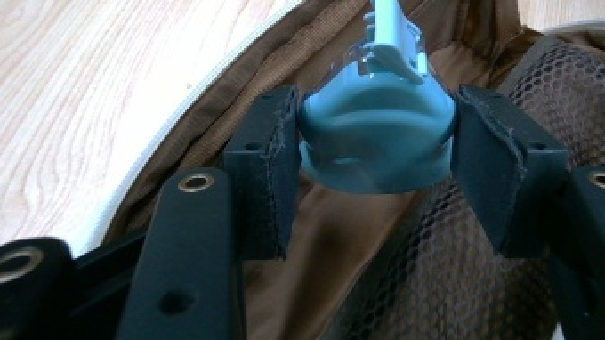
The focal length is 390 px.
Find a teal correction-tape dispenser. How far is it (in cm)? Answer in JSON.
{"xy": [378, 118], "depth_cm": 9.8}
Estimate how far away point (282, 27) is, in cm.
10.7
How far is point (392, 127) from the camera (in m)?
0.100
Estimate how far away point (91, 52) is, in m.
0.224
